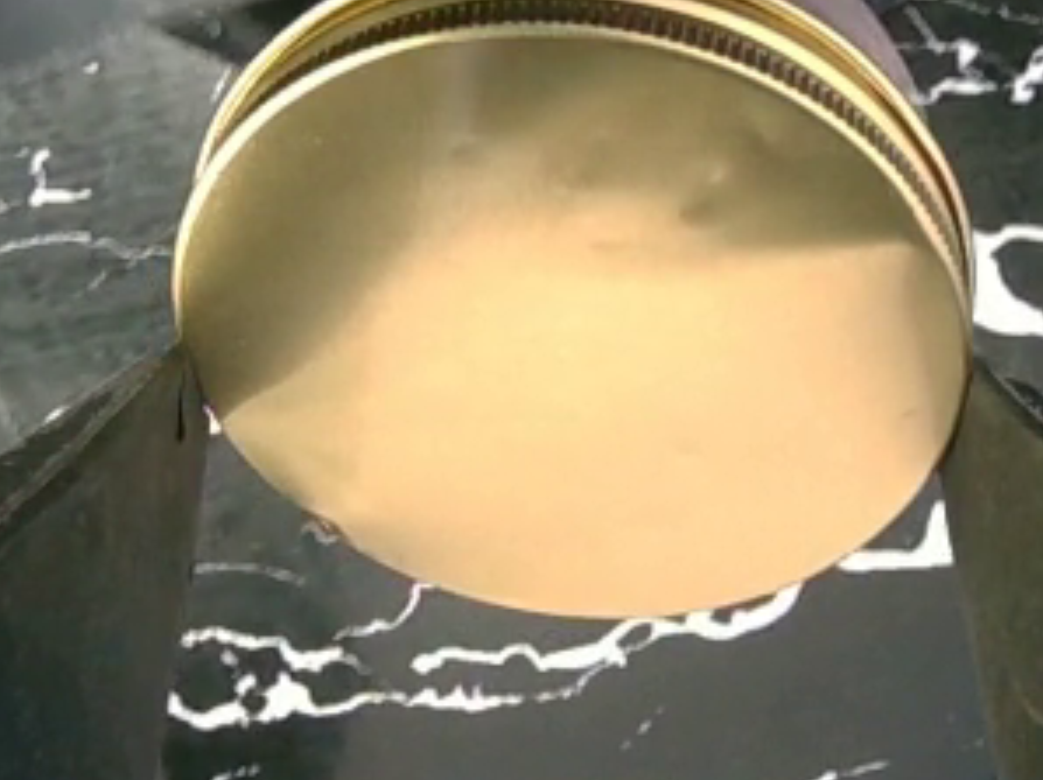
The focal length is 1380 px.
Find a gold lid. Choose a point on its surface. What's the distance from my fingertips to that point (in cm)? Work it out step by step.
Where the fingertips would meet: pixel (578, 382), depth ~ 14.9 cm
Gold lid: pixel (575, 278), depth ~ 13.3 cm
Forward = object depth - fingertip depth = 13.3 - 14.9 = -1.6 cm
Right of the fingertips ~ 0.0 cm
Down from the fingertips ~ -1.2 cm
Straight-line distance = sqrt(forward**2 + right**2 + down**2) = sqrt((-1.6)**2 + 0.0**2 + (-1.2)**2) = 2.0 cm
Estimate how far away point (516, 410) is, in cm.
14.4
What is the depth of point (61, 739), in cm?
10.3
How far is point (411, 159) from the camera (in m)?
0.127
